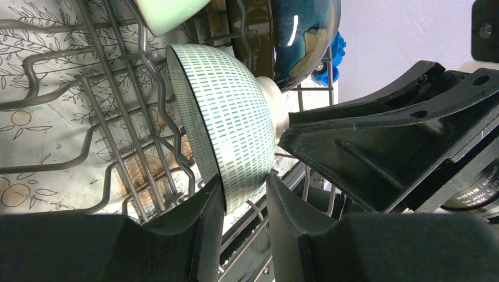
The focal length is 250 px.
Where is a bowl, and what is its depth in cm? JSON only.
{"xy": [226, 108], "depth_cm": 12.7}
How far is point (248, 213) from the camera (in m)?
0.33
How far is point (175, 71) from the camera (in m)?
0.18
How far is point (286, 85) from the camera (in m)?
0.18
